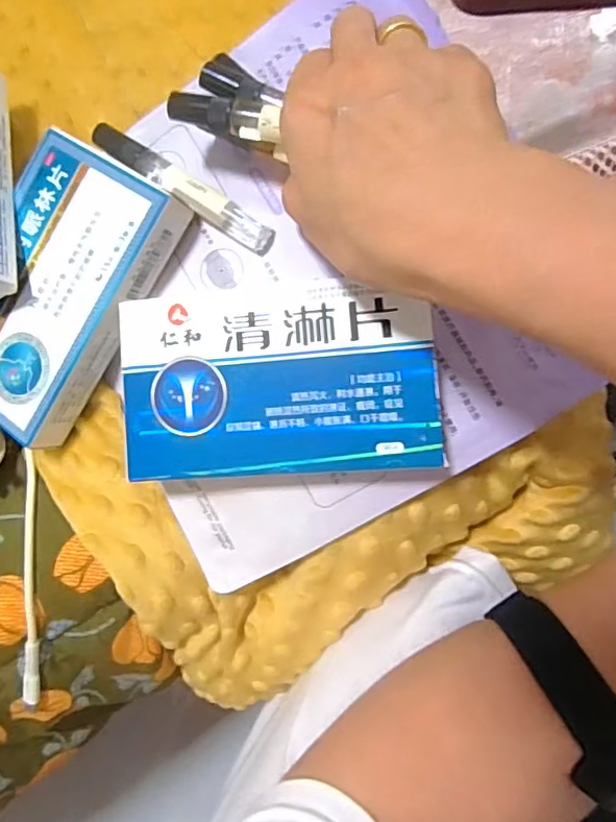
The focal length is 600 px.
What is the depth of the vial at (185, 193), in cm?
29.2
